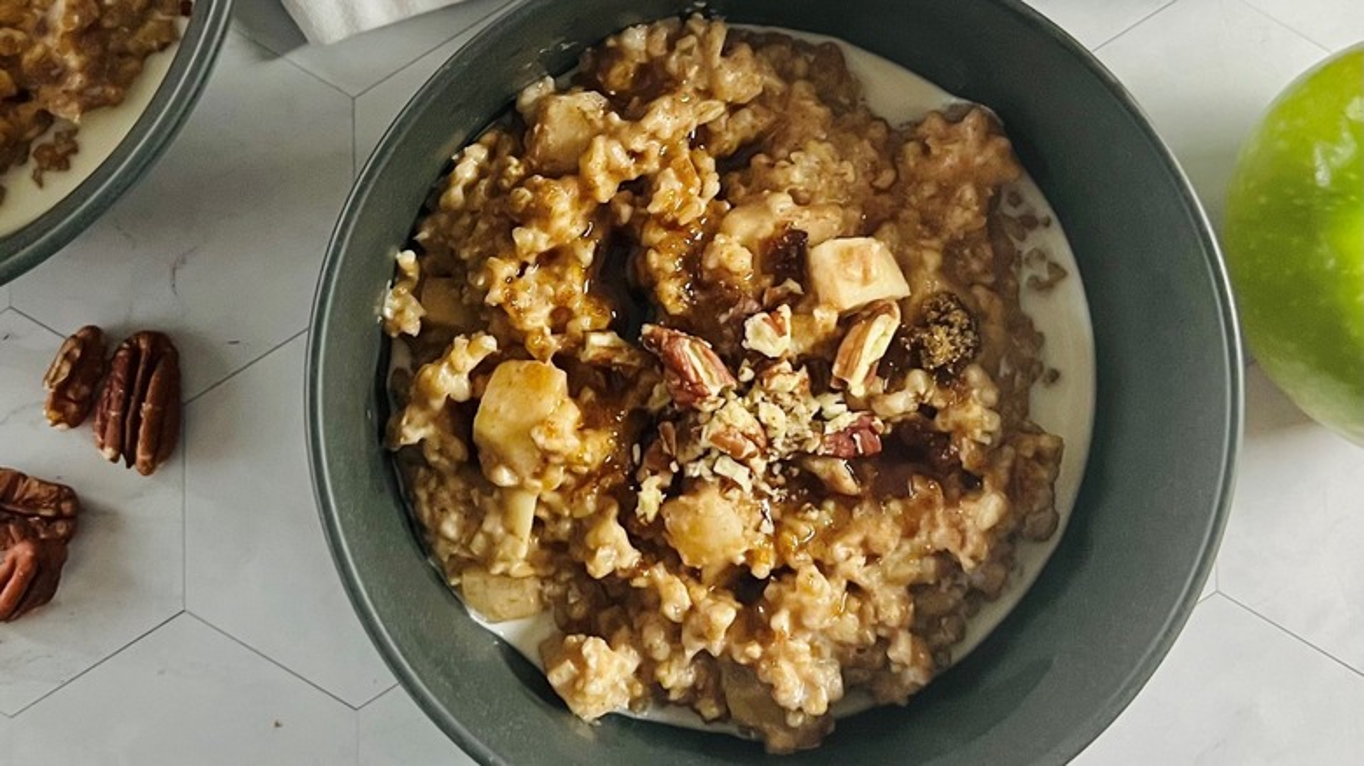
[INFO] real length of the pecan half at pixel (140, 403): 1 inch.
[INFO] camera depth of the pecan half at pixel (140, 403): 15 inches.
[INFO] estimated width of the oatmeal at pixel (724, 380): 5 inches.
